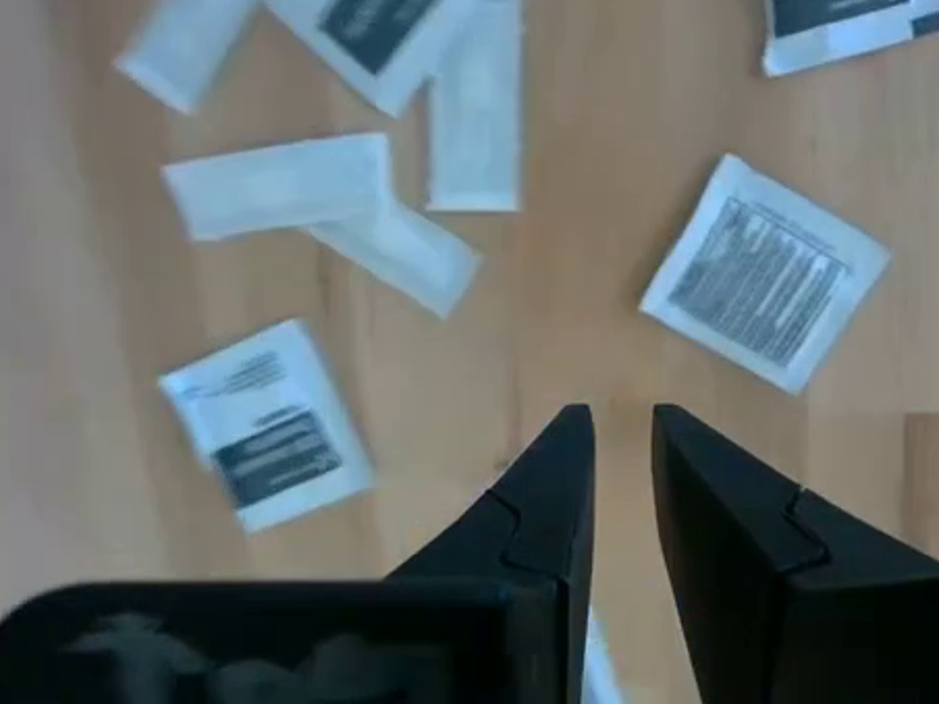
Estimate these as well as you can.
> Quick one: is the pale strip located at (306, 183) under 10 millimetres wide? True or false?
False
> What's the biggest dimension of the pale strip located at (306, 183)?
61 millimetres
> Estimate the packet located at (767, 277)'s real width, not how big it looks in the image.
55 millimetres
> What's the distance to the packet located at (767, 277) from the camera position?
195 millimetres
